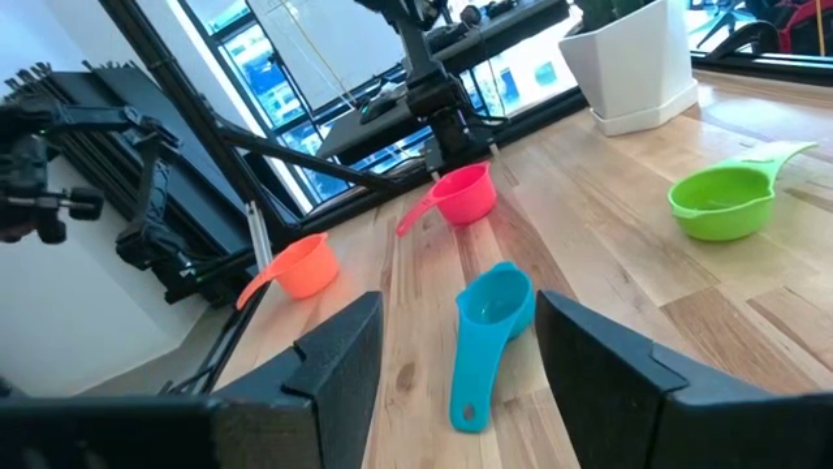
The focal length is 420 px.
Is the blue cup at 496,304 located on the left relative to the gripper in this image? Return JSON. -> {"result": false}
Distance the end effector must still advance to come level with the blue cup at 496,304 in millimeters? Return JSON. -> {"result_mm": 213}
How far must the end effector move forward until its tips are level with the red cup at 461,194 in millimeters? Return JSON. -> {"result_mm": 388}
